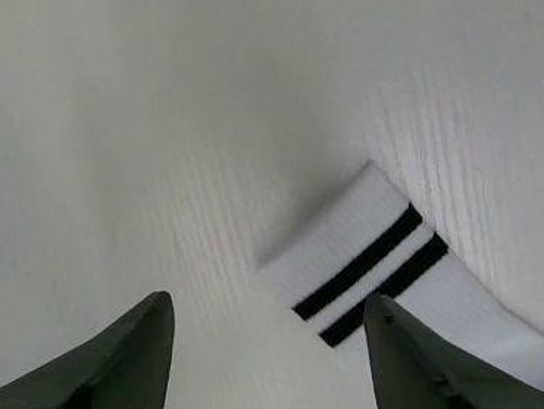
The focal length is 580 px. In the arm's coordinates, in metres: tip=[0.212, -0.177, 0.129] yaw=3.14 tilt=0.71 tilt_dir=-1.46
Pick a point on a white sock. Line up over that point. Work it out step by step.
White sock: at (368, 246)
Where the gripper would land: (300, 237)
Offset right in the picture ≈ 0.031 m
Offset up in the picture ≈ -0.004 m
Picture right, in the arm's axes = (cos(yaw), sin(yaw)) = (cos(3.14), sin(3.14)) = (-1.000, 0.002)
Picture up, in the arm's axes = (-sin(yaw), cos(yaw)) = (-0.002, -1.000)
Move = offset right × picture right + offset up × picture up = 0.031 × (-1.000, 0.002) + (-0.004) × (-0.002, -1.000) = (-0.031, 0.004) m
Goal = tip + move = (0.212, -0.177) + (-0.031, 0.004) = (0.181, -0.173) m
Distance to move = √((-0.031)² + 0.004²) = 0.031 m
Lined up before the move (within 0.02 m)? 0.031 ≥ 0.02, so no
